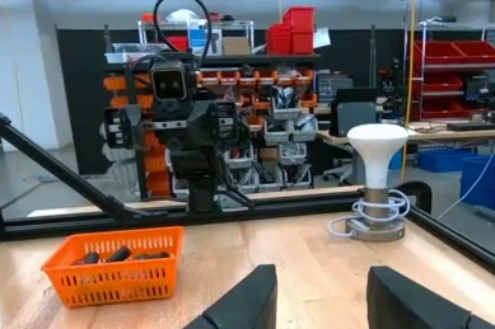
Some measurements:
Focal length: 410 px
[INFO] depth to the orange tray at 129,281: 0.47 m
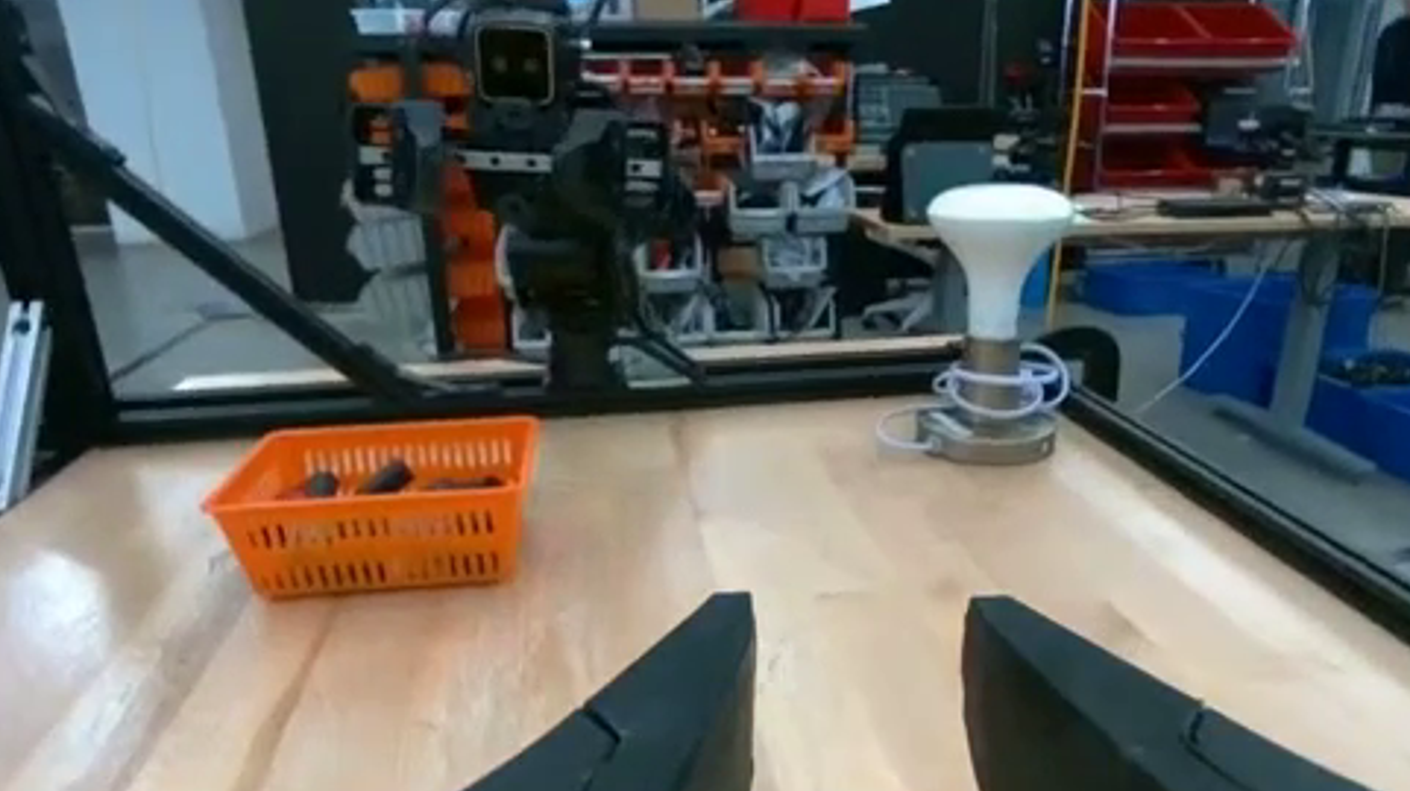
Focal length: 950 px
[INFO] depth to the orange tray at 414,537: 0.47 m
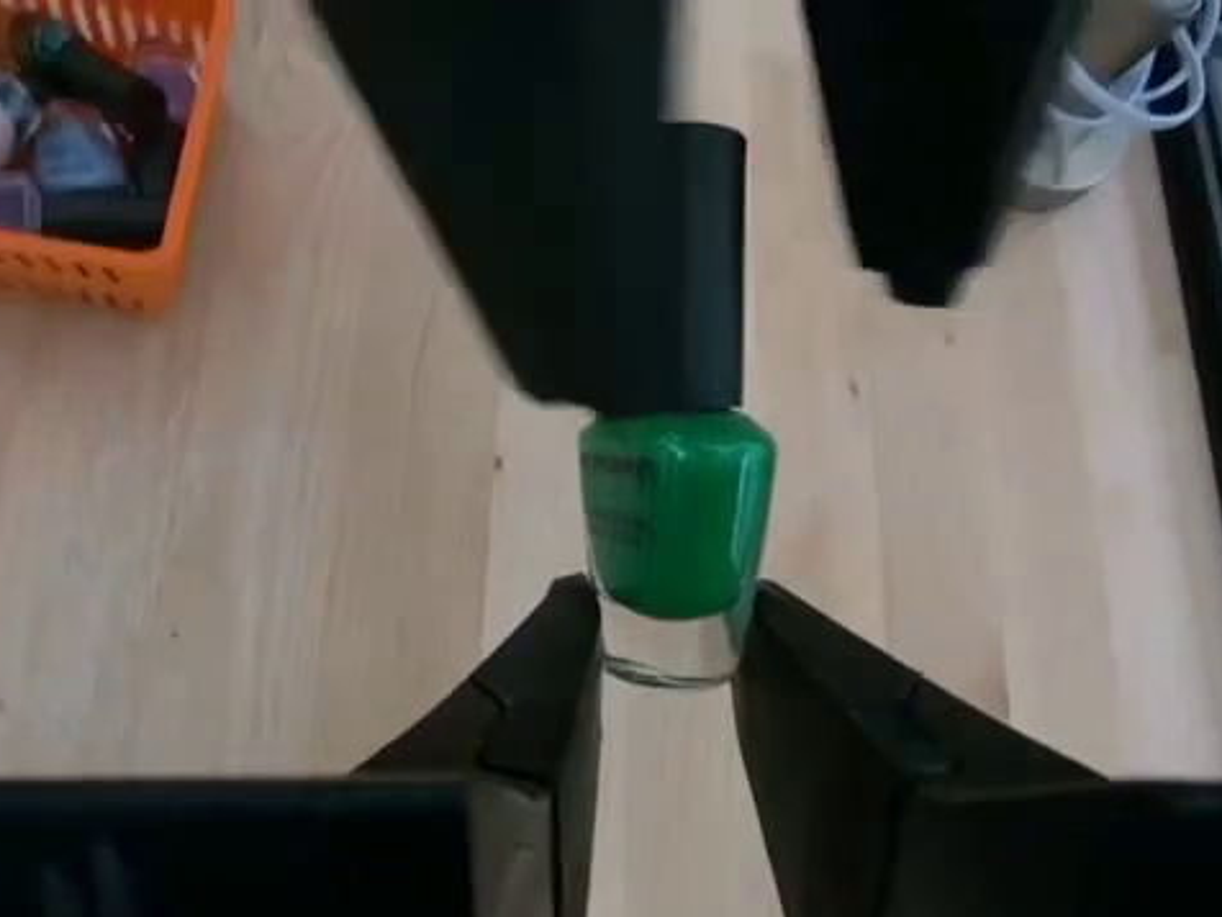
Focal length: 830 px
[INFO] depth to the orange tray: 0.22 m
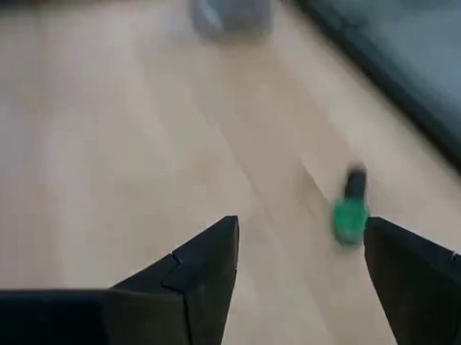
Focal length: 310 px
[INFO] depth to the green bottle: 0.22 m
